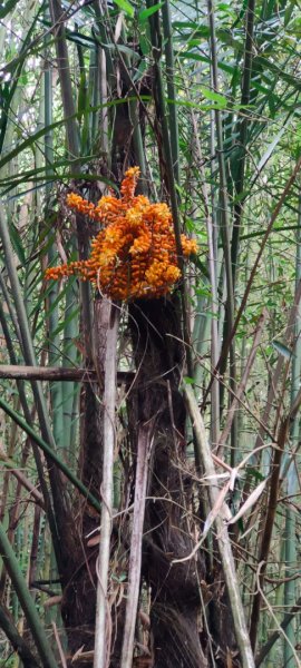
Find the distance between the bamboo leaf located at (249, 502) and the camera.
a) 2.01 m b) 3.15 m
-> b)
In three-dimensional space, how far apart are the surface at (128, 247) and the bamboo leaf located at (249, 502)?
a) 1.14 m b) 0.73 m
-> a)
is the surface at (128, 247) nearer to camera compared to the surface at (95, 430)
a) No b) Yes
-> b)
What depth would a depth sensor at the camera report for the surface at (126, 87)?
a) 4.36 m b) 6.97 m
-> a)
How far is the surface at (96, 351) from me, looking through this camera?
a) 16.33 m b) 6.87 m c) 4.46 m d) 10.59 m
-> c)
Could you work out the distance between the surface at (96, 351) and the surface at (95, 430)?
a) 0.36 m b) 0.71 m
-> a)
